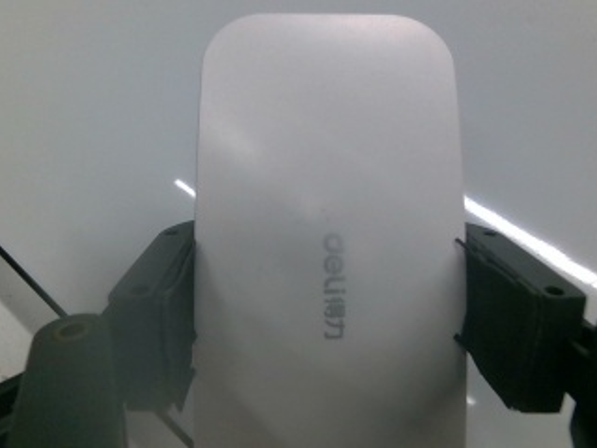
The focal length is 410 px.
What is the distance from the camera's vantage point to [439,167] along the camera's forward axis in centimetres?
9.1

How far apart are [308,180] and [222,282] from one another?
0.029 m

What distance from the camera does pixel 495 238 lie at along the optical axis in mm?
89

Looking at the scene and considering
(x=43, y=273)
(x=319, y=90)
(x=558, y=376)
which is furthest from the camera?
(x=43, y=273)

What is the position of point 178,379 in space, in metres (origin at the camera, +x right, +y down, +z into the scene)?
(-0.023, 0.029, 0.076)

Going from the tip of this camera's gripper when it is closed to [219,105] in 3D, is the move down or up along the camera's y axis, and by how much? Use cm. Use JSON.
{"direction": "up", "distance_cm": 3.3}

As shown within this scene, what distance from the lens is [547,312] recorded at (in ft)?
0.224

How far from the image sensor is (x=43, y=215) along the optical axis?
0.173m

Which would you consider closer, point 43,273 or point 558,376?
point 558,376

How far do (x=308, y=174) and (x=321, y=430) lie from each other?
55mm

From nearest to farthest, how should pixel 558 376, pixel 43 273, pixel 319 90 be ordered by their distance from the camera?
1. pixel 558 376
2. pixel 319 90
3. pixel 43 273

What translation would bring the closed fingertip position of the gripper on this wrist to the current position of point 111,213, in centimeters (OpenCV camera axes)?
(-8.4, -1.1, 5.4)

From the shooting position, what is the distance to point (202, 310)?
0.283 feet

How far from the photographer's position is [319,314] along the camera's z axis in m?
0.086

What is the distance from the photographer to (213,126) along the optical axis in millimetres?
90

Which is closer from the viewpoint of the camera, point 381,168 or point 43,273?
point 381,168

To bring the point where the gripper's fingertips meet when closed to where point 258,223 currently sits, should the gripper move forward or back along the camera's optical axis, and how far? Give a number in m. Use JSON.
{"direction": "back", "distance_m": 0.025}

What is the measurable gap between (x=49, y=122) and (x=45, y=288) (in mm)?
74

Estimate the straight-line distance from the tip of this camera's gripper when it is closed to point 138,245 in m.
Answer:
0.087

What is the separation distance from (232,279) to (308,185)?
2.6 centimetres

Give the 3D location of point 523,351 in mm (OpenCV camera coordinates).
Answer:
(39, 22, 72)

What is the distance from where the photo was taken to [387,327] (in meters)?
0.087

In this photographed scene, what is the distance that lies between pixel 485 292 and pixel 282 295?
41mm

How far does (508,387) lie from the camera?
0.075m

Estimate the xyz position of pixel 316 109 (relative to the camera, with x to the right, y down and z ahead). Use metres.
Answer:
(0.004, -0.026, 0.091)

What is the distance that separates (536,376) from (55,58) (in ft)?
0.709

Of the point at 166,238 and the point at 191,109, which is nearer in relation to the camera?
the point at 166,238
